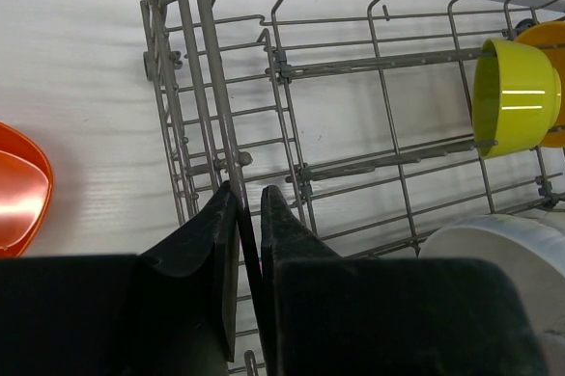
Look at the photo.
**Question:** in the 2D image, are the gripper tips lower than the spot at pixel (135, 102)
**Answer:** yes

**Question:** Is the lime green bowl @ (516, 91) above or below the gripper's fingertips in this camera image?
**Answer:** above

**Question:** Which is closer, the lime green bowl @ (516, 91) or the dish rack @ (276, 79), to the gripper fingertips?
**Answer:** dish rack

